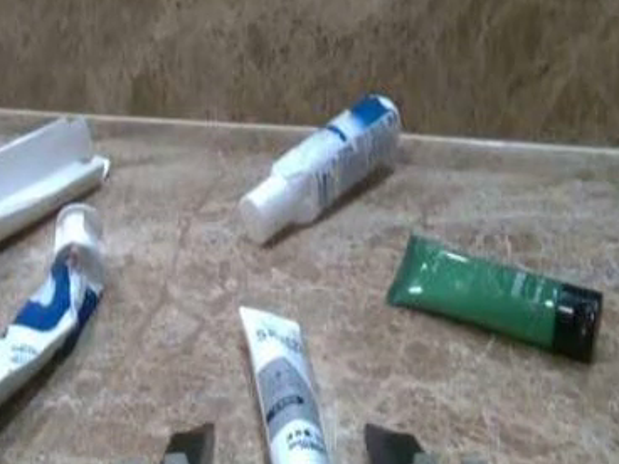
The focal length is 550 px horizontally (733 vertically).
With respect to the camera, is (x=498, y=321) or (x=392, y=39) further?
(x=392, y=39)

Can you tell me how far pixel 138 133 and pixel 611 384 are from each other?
0.415m

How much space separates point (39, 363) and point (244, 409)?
0.110 meters

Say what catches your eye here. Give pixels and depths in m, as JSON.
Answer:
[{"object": "small white tube", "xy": [281, 392], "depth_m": 0.229}, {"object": "flattened white-and-blue tube", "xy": [7, 355], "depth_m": 0.264}, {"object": "green tube", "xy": [490, 298], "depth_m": 0.278}]

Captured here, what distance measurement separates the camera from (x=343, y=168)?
382 mm

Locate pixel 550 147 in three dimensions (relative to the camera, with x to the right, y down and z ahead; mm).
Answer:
(184, -48, 440)

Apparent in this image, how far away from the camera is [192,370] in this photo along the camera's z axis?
0.271 meters

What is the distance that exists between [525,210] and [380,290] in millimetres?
120

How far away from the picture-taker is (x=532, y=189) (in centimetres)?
39.5

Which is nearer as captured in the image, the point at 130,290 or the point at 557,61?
the point at 130,290

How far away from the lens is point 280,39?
0.481m

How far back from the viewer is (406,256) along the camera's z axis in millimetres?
316

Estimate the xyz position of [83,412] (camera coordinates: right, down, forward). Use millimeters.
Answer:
(-109, 65, 252)

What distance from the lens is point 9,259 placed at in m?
0.356

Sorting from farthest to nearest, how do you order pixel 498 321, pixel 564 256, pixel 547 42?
pixel 547 42
pixel 564 256
pixel 498 321

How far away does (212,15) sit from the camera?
0.493 meters

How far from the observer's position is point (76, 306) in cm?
29.2

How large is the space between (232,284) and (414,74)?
0.220 m
